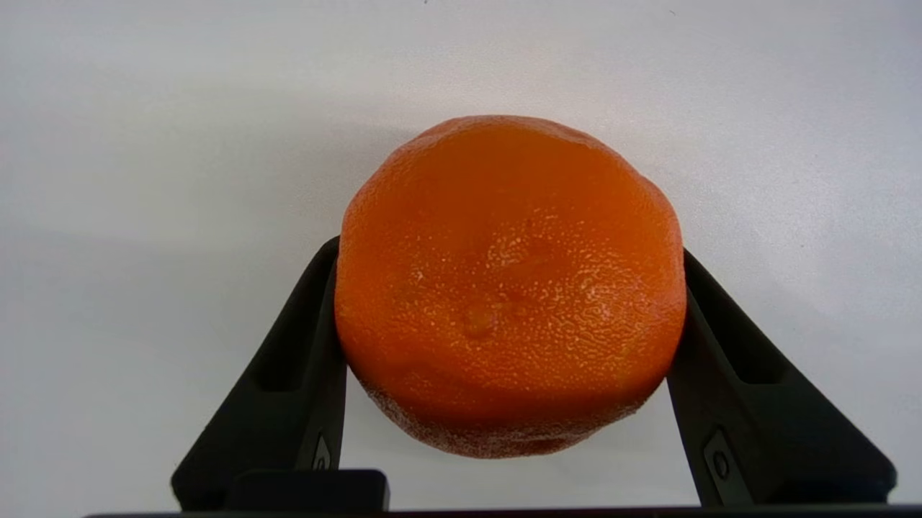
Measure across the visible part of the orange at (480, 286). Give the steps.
Real span ≈ 6.3 cm
Opposite edges: (336, 286), (684, 286)
Apparent span = 684 − 336 = 348 px
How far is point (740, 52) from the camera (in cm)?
13.6
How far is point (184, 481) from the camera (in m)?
0.063
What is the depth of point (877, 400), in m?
0.152
